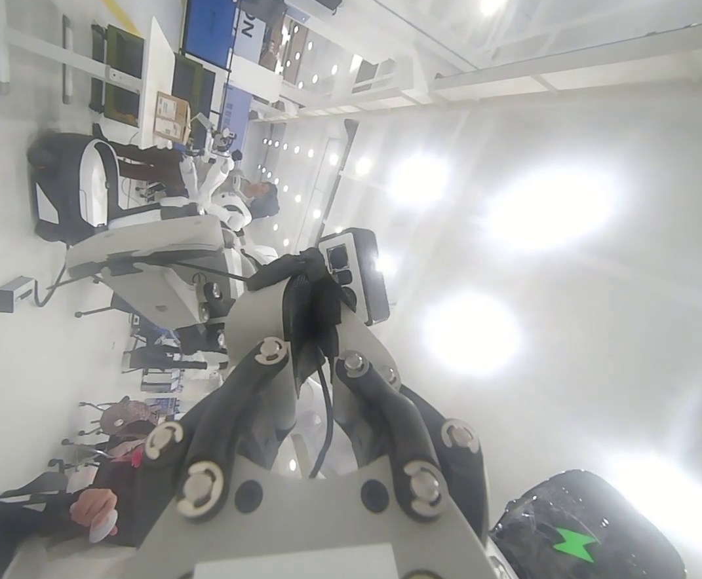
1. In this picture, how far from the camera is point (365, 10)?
I'd estimate 458 cm.
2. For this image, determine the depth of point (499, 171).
The camera is 387 cm from point (499, 171).
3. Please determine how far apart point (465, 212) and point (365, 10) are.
My estimate is 359 cm.
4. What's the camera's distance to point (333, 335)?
Depth: 11 cm.
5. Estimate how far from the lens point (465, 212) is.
413 cm.
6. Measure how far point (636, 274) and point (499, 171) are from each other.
Roughly 184 cm.
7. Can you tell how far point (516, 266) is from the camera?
It's about 348 cm away.
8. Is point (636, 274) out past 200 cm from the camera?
Yes.
